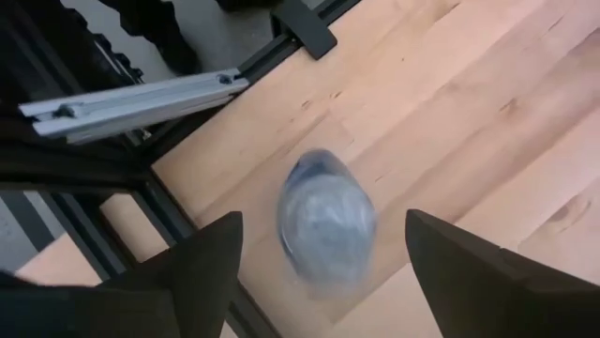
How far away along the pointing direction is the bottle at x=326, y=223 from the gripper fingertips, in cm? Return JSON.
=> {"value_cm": 6.8}
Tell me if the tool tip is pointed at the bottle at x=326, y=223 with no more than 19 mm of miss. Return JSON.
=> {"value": false}
